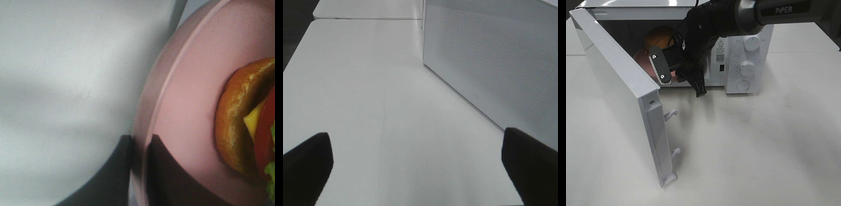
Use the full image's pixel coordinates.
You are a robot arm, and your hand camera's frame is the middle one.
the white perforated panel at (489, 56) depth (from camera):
377 millimetres
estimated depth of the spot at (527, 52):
317 millimetres
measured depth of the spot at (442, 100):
492 millimetres
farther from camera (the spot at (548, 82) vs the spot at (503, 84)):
The spot at (503, 84)
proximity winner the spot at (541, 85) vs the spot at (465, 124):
The spot at (541, 85)
